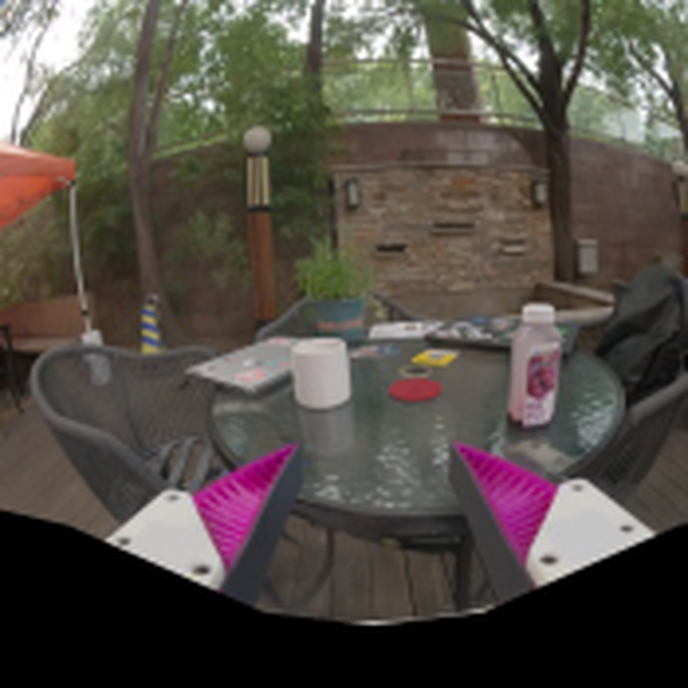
Do you have the white cup in sight? Format: JSON Answer: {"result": true}
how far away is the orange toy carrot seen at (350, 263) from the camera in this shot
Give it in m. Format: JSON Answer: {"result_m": null}
Give a pixel on the bottle, and its distance along the optical axis in m. Format: JSON Answer: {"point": [536, 363], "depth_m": 0.379}
